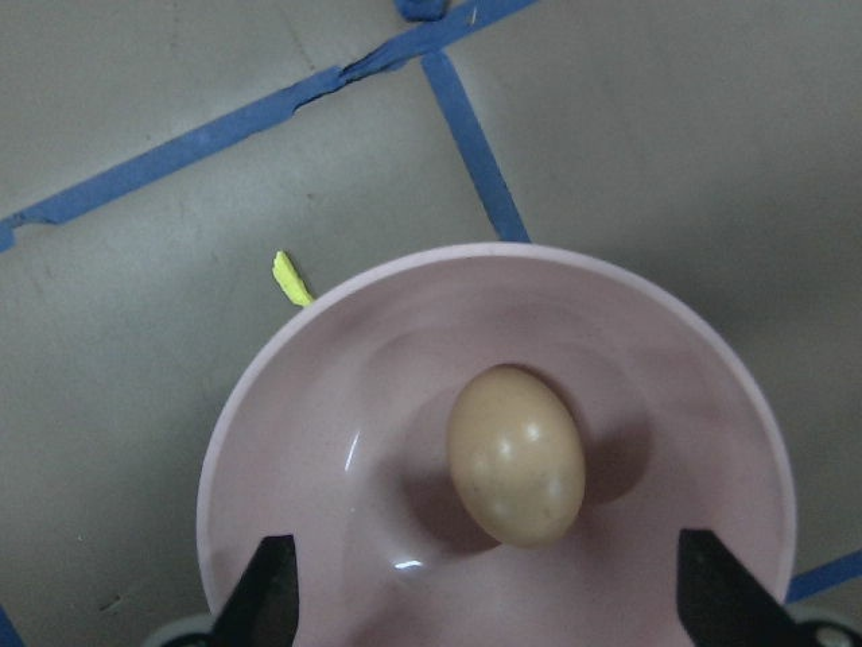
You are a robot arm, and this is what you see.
(1) With x increasing rightward in the image, would sorting the list [the tiny yellow scrap at 286,275, the egg at 513,441] by ascending x leave it unchanged?
Solution: Yes
(2) If the image is read out row by row starting from the top, is the tiny yellow scrap at 286,275 reached before the egg at 513,441?
Solution: Yes
(3) In this frame rotated by 180 degrees, is the tiny yellow scrap at 286,275 to the left or right of the egg at 513,441?
Solution: Right
